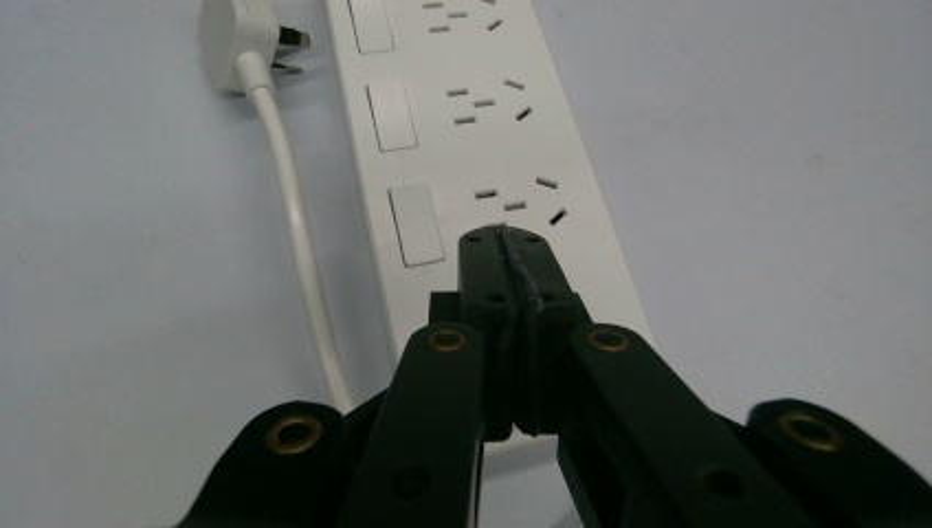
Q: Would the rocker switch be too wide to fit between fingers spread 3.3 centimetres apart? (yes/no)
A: no
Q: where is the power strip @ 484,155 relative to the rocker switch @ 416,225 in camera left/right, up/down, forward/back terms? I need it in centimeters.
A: right: 2.3, up: 2.7, forward: 1.3
